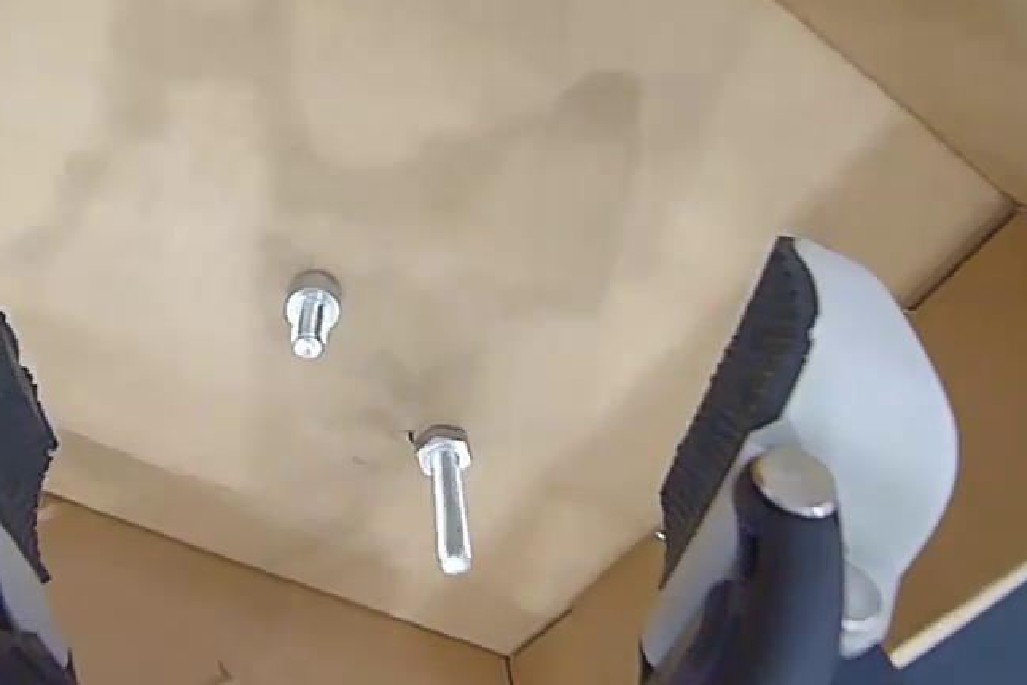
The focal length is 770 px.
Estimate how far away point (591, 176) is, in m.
0.168
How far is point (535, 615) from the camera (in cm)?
24.8
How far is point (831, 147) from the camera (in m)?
0.166
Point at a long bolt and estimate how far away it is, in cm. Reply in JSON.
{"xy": [446, 497], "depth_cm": 19.3}
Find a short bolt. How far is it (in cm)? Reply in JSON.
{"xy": [314, 309], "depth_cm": 17.7}
